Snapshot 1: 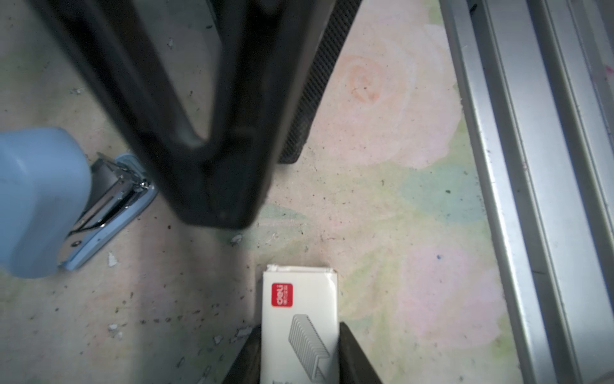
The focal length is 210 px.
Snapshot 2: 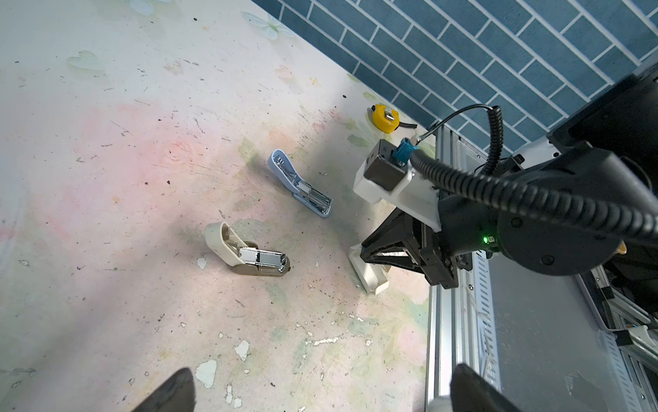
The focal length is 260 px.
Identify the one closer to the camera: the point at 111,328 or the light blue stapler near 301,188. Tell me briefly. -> Going with the point at 111,328.
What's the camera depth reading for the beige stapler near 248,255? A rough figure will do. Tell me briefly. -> It's roughly 0.28m from the lens.
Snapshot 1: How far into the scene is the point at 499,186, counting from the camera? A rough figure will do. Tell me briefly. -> I'd estimate 0.10m.
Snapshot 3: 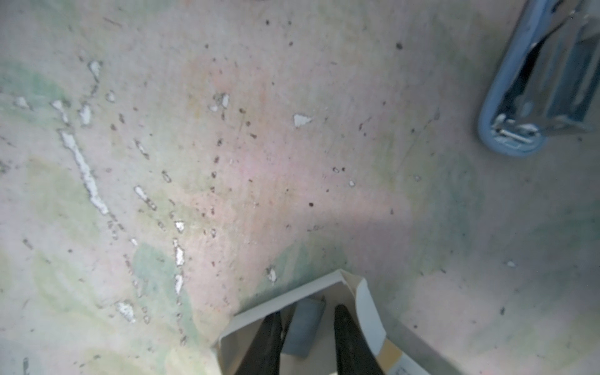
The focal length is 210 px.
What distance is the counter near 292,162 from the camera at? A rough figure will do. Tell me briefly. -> 0.09m or so.
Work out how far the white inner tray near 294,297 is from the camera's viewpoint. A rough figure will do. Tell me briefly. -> Roughly 0.09m.
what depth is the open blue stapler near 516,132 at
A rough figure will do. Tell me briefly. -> Close to 0.08m.
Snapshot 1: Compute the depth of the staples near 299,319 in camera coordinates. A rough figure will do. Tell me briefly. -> 0.08m from the camera.
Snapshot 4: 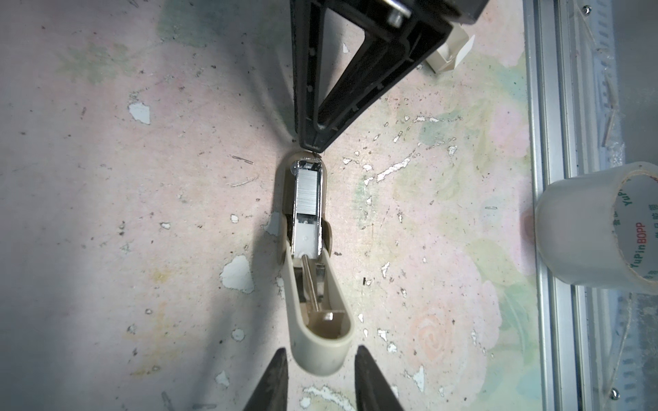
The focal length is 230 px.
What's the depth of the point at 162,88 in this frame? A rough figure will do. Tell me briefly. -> It's roughly 0.13m from the lens.
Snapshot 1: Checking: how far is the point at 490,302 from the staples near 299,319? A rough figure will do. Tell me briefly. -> The distance is about 0.09m.
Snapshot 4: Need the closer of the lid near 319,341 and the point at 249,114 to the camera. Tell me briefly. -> The lid near 319,341, by the look of it.
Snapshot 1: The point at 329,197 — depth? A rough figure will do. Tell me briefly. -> It's roughly 0.11m from the lens.
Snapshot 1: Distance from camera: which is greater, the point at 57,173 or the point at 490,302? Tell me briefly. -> The farther one is the point at 490,302.
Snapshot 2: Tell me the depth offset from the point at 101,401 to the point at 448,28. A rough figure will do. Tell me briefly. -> By about 0.40m.
